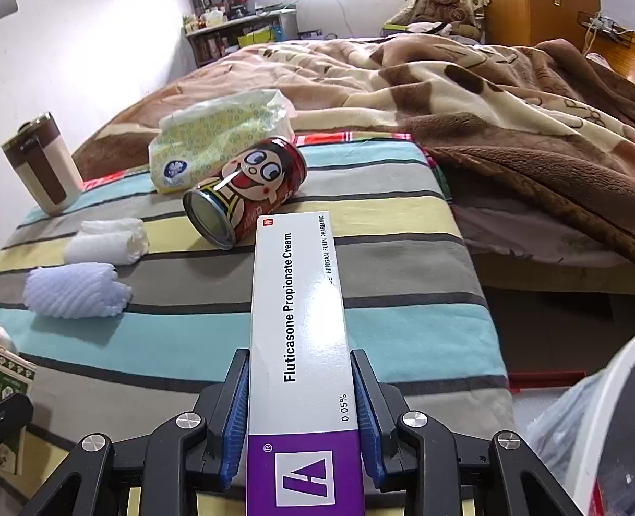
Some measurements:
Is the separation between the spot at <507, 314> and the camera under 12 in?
Nope

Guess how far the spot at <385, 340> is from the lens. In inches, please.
6.1 in

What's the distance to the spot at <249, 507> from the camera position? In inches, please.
2.7 in

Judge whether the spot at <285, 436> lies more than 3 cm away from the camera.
Yep

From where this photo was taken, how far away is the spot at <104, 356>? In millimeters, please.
164 mm

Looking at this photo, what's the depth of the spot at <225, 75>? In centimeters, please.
82.9 cm

